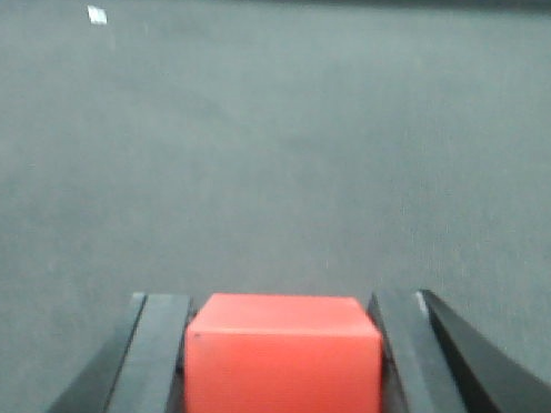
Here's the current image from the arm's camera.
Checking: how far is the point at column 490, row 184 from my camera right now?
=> approximately 0.577 m
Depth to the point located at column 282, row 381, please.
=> approximately 0.097 m
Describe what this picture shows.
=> A gripper's dark fingers are on either side of a bright, box-shaped object at the bottom of the view, above a plain surface with a small pale patch near the top left.
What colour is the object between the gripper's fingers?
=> Bright orange-red
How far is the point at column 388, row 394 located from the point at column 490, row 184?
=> approximately 0.528 m
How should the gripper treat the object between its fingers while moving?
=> Keep a steady, firm grip
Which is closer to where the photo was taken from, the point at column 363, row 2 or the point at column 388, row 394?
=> the point at column 388, row 394
